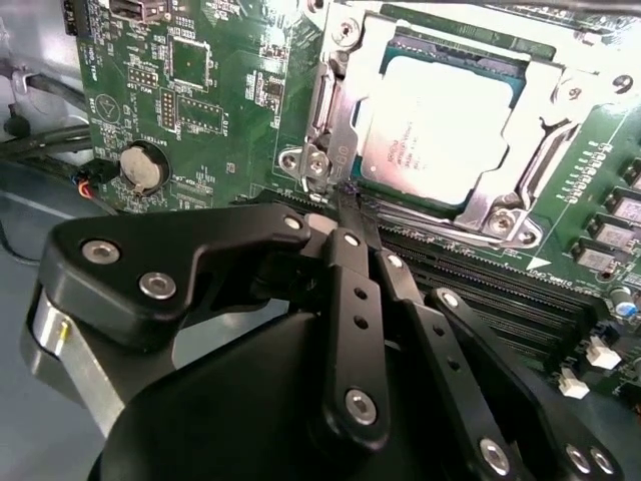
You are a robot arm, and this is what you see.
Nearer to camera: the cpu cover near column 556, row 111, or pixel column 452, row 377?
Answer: pixel column 452, row 377
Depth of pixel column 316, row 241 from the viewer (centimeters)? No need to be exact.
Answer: 12
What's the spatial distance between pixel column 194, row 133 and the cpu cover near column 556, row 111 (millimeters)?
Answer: 131
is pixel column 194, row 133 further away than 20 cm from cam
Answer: No
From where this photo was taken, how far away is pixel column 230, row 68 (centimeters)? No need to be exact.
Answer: 14
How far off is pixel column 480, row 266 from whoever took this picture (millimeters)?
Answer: 157
